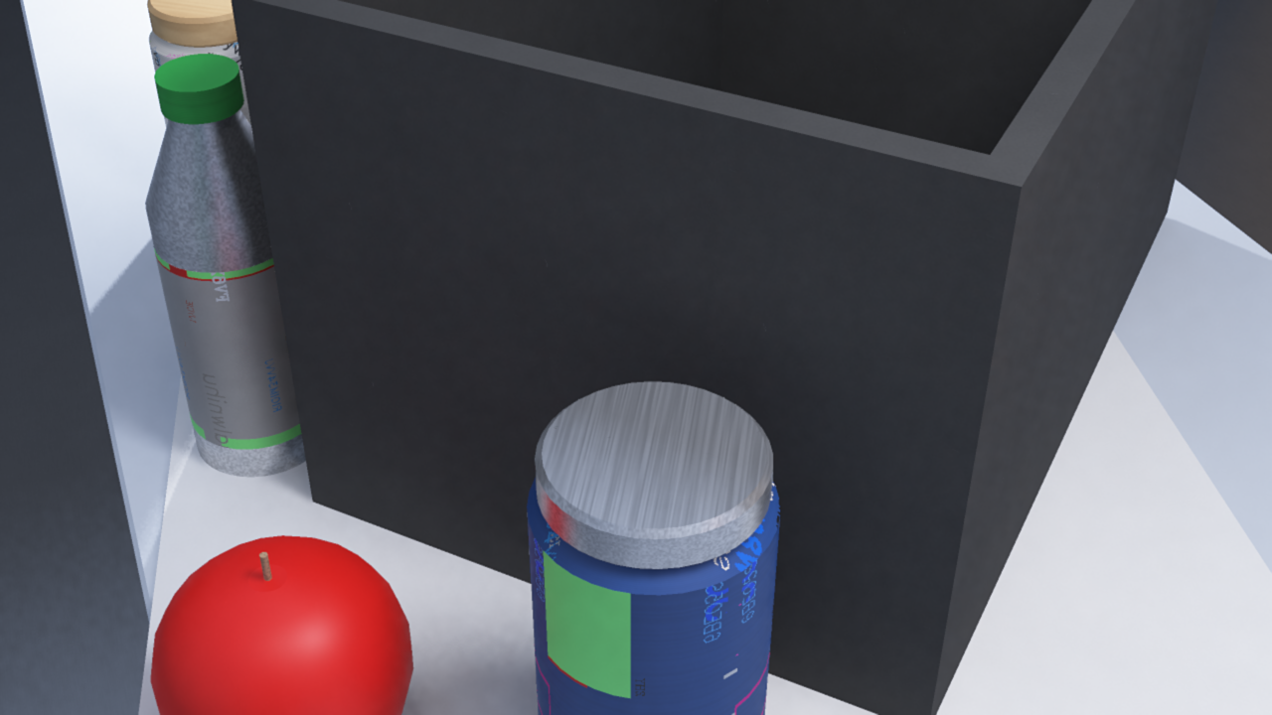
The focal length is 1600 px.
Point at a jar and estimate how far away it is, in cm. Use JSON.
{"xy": [653, 555], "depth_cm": 42.8}
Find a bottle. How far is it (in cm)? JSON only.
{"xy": [221, 272], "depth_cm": 59.8}
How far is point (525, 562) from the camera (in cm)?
60.5
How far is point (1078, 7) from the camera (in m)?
0.77
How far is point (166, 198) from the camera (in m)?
0.59
